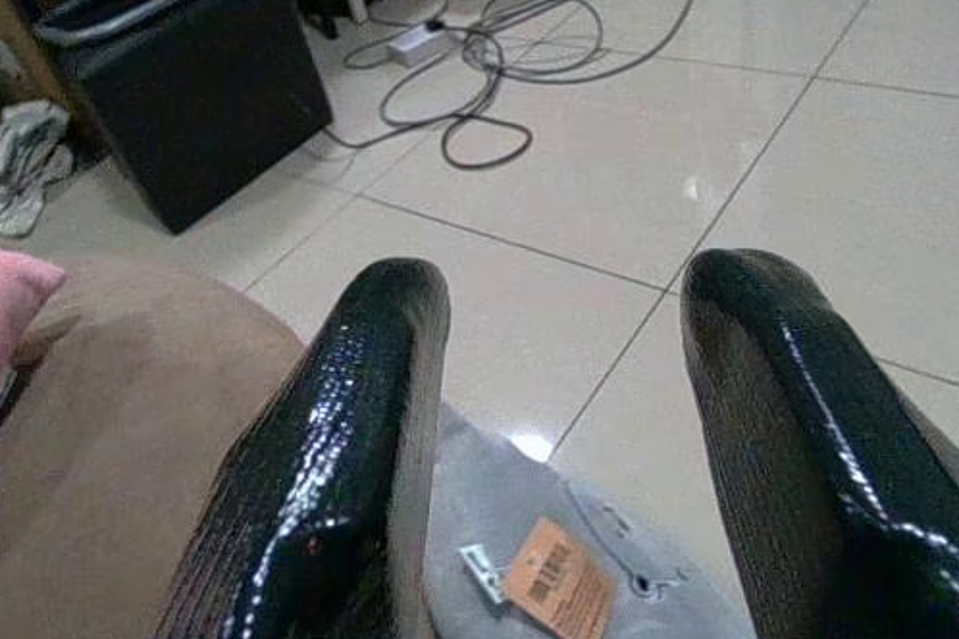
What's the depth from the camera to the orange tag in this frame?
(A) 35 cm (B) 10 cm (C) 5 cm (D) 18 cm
A
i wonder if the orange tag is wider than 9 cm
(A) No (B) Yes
A
